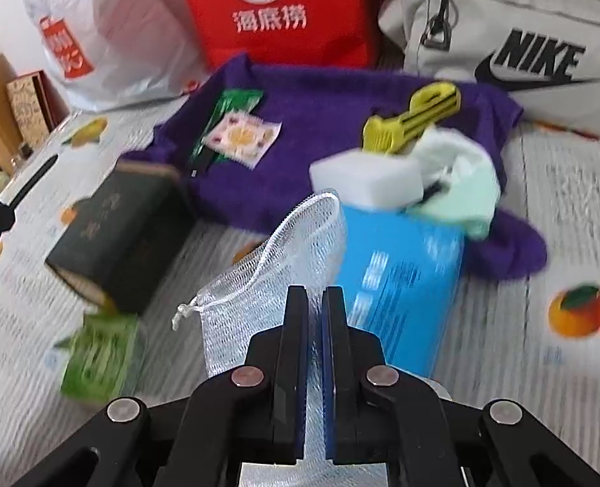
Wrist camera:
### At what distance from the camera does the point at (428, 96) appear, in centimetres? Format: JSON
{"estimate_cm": 33.6}

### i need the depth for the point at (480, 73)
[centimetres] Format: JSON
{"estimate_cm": 34.6}

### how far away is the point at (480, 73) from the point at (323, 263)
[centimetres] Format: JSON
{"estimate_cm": 32.3}

